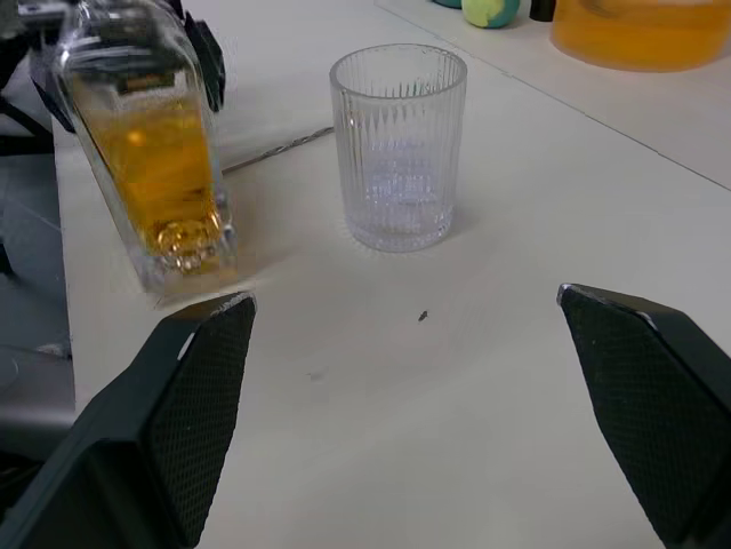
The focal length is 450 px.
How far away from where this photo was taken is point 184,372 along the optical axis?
65 mm

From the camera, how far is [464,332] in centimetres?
21.5

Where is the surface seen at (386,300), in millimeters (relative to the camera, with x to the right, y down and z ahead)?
(11, 15, 234)

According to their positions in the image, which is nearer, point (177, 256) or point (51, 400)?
point (177, 256)

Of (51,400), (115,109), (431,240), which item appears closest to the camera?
(115,109)

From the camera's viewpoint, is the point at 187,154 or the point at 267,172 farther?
the point at 267,172

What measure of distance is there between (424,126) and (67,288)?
0.216m

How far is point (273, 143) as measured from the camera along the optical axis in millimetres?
351

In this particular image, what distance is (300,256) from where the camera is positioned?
0.856 feet

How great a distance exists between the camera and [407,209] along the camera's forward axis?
9.91 inches

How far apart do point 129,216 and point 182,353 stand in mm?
184

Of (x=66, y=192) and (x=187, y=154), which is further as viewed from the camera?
(x=66, y=192)

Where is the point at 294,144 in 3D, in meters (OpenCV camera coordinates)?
(-0.056, -0.099, 0.348)

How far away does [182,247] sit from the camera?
236 mm

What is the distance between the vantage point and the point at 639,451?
75 mm

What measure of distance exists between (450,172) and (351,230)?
0.225ft

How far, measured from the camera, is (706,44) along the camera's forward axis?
0.406m

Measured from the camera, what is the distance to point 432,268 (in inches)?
9.76

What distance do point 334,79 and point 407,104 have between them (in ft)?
0.135

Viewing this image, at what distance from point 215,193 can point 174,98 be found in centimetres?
5.1

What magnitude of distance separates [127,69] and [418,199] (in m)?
0.151

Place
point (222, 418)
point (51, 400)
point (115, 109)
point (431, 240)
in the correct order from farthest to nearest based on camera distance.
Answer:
point (51, 400) > point (431, 240) > point (115, 109) > point (222, 418)

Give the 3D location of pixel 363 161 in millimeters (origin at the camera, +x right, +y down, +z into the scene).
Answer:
(-1, -57, 233)
